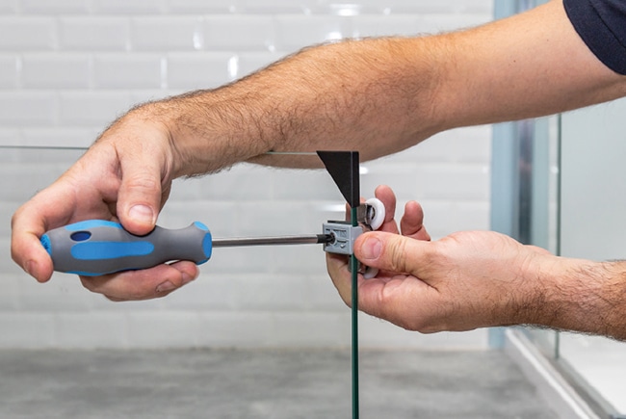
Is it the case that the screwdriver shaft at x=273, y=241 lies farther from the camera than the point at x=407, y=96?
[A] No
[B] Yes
A
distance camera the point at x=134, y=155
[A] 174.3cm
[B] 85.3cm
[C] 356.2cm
B
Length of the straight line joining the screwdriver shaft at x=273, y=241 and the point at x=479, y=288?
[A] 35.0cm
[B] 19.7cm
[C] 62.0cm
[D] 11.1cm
B
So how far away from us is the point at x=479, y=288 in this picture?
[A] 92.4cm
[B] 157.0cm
A
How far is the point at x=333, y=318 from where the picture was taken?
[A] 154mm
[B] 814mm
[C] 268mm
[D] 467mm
B
